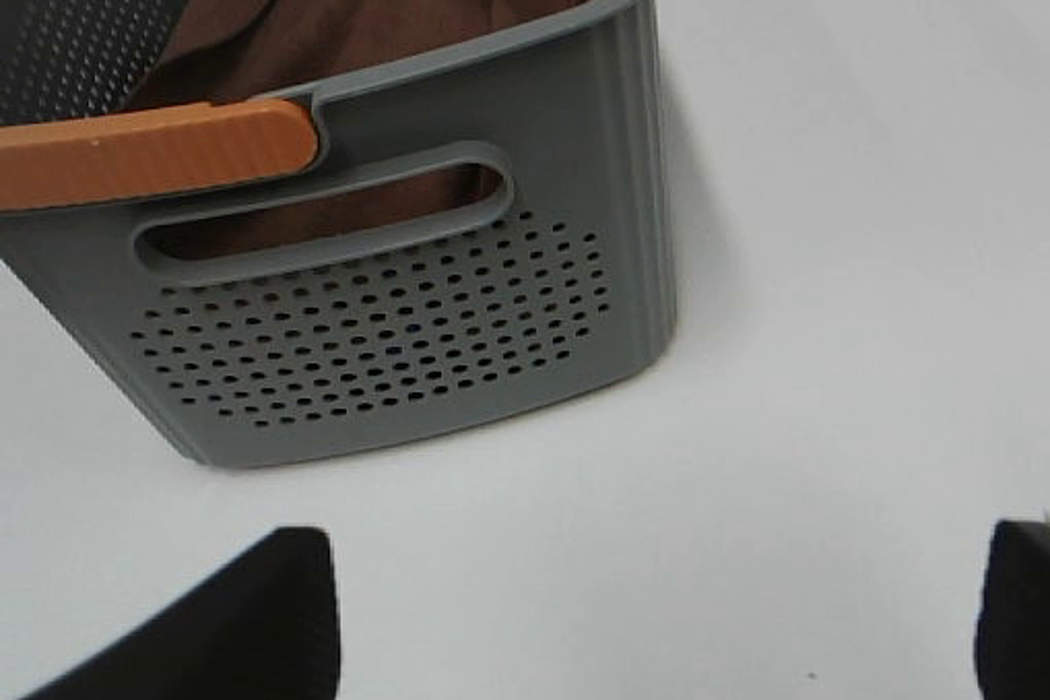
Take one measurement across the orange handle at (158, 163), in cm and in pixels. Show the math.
Physical size ≈ 2.4 cm
Opposite edges: (151, 110), (162, 194)
Size in pixels = sqrt((162 - 151)^2 + (194 - 110)^2) = 85 px
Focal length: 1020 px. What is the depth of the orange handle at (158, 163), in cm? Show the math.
Depth = focal length * physical size / size in pixels = 1020 * 2.4 / 85 = 28.8 cm
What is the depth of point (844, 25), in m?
0.613
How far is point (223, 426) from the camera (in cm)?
40.5
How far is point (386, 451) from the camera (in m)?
0.440
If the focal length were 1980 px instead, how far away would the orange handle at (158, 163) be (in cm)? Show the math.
Depth = focal length * physical size / size in pixels = 1980 * 2.4 / 85 = 55.9 cm
